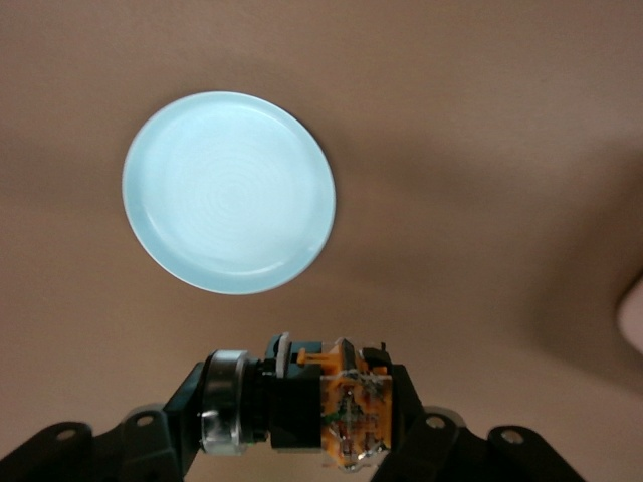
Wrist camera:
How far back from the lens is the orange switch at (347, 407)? Approximately 124 millimeters.
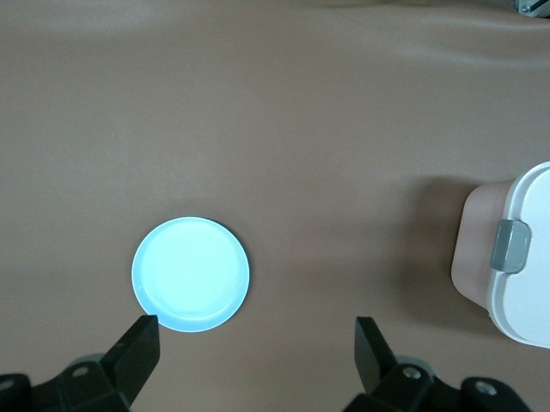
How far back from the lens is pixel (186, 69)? Approximately 534 millimeters.
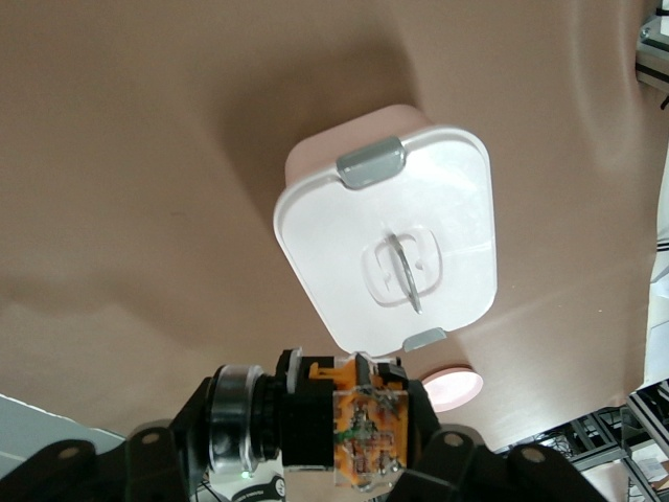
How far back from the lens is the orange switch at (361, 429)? Approximately 123 millimeters.
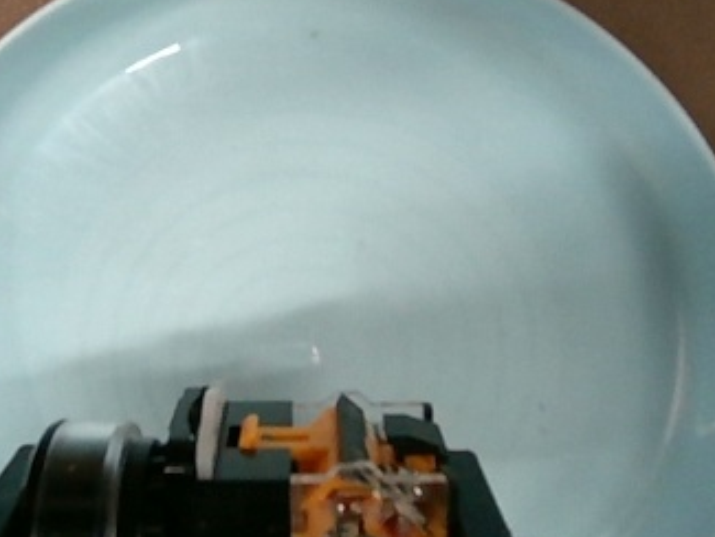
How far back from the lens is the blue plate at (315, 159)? Approximately 179 millimeters.
